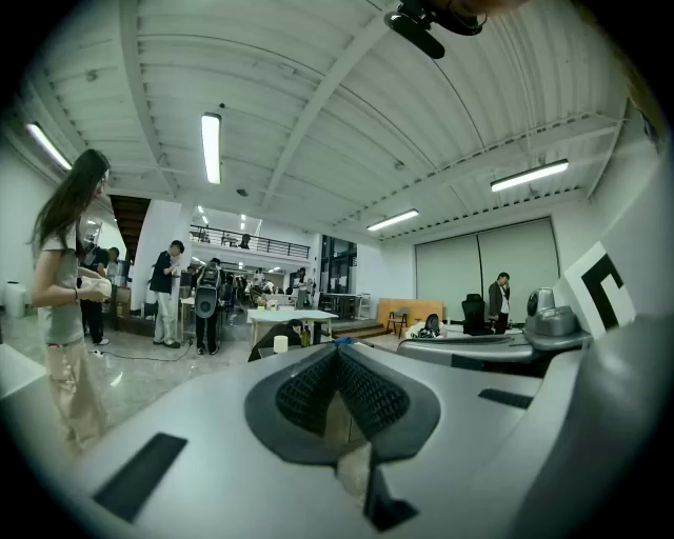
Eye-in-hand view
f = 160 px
- Find the distance between the point at column 472, row 270 and the camera.
- Approximately 3.31 meters.
- Camera-to-point at column 456, row 279 range?
- Approximately 3.60 meters.
- The point at column 363, row 207 and the point at column 456, row 279: distance?
- Approximately 3.05 meters.
